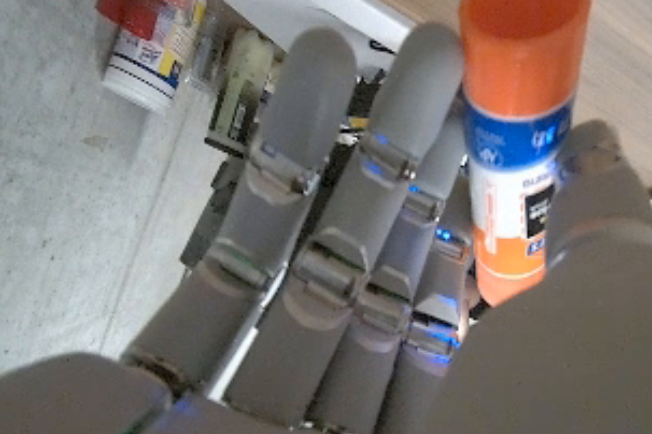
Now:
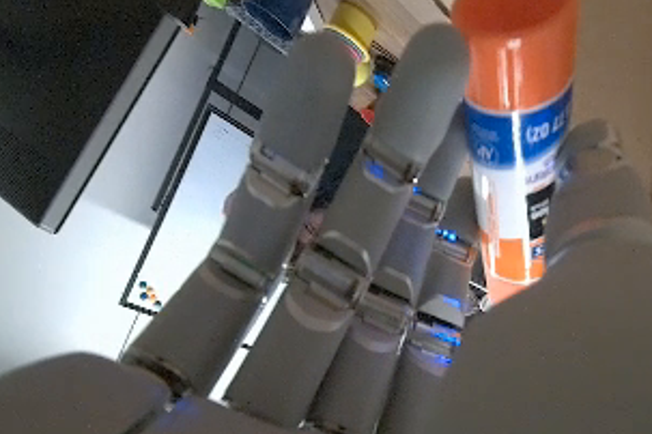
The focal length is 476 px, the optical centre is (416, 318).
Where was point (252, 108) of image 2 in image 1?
hidden
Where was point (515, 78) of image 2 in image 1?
moved
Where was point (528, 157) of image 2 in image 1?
moved
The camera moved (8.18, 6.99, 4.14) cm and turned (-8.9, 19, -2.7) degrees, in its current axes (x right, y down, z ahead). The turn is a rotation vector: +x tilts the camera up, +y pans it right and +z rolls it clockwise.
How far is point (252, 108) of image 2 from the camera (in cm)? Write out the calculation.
In image 1: hidden, so can't triangulate
Depth ≈ 185.0 cm
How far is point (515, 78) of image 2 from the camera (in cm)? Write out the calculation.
In image 1: it moved, so can't triangulate
Depth ≈ 10.3 cm
